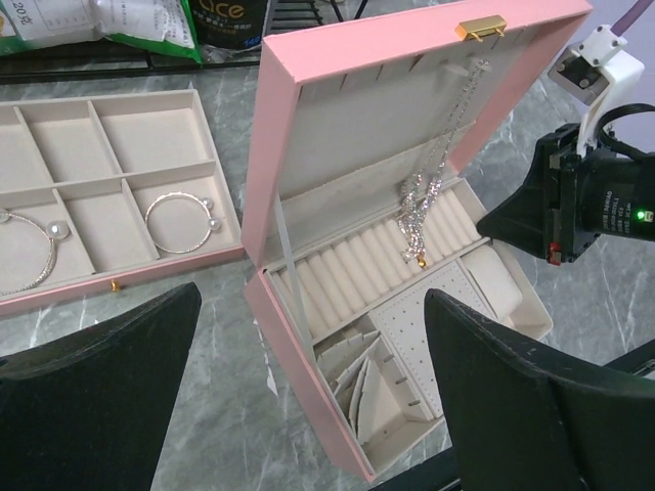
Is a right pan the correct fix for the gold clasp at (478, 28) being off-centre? yes
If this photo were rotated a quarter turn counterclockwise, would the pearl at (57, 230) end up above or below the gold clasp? below
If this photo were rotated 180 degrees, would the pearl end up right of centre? yes
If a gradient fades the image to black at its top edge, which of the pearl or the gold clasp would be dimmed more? the gold clasp
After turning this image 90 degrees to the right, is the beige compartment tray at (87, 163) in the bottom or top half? top
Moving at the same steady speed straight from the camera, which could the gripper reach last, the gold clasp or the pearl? the pearl
